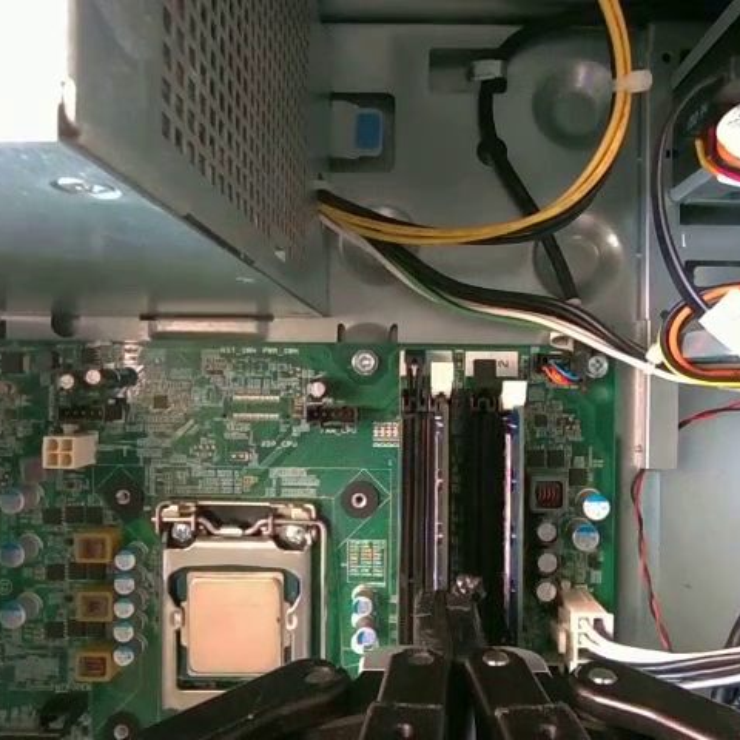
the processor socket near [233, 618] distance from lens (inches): 7.4
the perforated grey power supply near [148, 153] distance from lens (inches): 2.6
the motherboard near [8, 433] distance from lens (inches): 7.6
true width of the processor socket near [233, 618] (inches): 1.2
